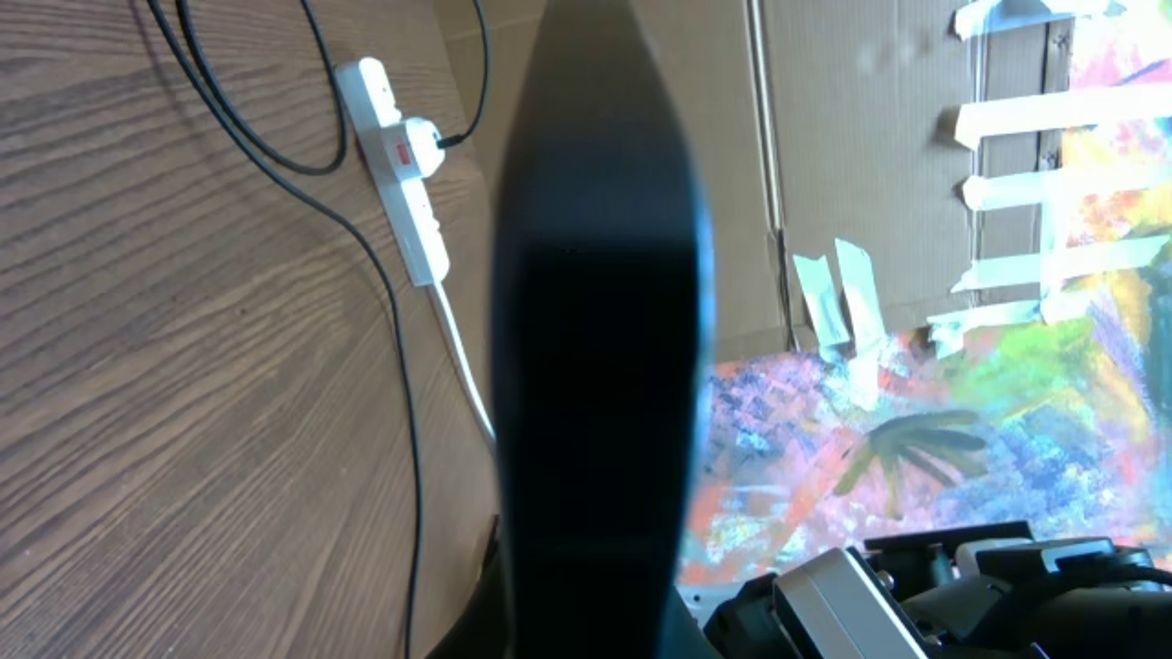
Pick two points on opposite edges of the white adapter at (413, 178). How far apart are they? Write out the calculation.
Physical size ≈ 20.5 cm
Edges: (368, 57), (448, 269)
Size in the image = sqrt((448 - 368)^2 + (269 - 57)^2) = 227 px
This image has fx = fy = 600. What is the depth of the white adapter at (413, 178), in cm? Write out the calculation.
Distance = focal length * physical size / size in the image = 600 * 20.5 / 227 = 54.2 cm
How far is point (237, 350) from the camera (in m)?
0.32
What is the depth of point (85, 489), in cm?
22.8
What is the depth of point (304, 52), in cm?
45.6
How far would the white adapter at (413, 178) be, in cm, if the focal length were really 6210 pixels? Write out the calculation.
Distance = focal length * physical size / size in the image = 6210 * 20.5 / 227 = 560.8 cm
